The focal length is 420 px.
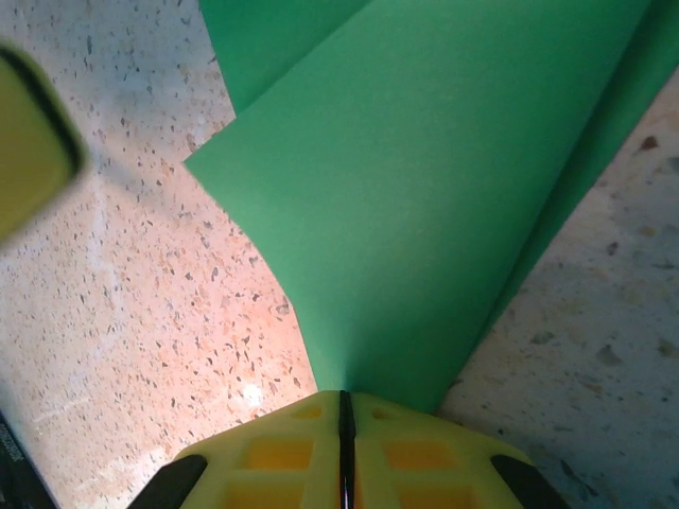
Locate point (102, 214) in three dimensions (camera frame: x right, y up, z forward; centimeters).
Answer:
(-8.9, 1.6, 15.4)

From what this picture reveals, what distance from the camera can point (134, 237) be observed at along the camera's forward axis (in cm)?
14.2

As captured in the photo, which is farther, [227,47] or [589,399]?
[227,47]

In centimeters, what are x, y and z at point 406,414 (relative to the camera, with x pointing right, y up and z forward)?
(1.2, -2.9, 7.7)

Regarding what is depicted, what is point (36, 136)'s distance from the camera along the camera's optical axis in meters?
0.042

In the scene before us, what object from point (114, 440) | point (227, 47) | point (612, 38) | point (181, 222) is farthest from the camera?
point (114, 440)

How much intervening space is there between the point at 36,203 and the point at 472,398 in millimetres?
71

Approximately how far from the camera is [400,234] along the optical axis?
7.6 centimetres

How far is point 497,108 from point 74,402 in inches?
9.79

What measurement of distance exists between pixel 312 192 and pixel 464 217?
0.108 feet

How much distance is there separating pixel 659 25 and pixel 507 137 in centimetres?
2.1

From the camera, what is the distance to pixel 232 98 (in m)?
0.098

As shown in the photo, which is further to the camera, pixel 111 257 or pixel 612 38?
pixel 111 257

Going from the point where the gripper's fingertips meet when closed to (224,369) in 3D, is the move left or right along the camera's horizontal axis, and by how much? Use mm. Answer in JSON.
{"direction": "left", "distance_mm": 36}

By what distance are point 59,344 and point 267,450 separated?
0.197 meters

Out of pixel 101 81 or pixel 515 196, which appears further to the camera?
pixel 101 81

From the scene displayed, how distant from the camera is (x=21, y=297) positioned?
0.242 meters

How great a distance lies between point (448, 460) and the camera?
0.065 m

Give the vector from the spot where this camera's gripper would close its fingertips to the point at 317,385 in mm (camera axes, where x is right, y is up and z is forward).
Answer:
(-7, 4, 6)

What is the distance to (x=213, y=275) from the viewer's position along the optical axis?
11.7 cm

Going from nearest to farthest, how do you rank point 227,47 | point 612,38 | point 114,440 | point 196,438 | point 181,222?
point 612,38 < point 227,47 < point 181,222 < point 196,438 < point 114,440

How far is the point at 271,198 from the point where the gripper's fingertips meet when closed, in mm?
51

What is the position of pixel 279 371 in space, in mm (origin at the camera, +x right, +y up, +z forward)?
(-16, -29, 108)

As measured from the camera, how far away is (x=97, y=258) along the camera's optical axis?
0.539ft

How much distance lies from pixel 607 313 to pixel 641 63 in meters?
0.033

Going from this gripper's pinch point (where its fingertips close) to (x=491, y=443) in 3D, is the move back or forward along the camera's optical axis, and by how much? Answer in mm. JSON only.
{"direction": "back", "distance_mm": 27}

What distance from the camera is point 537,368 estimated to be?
0.220ft
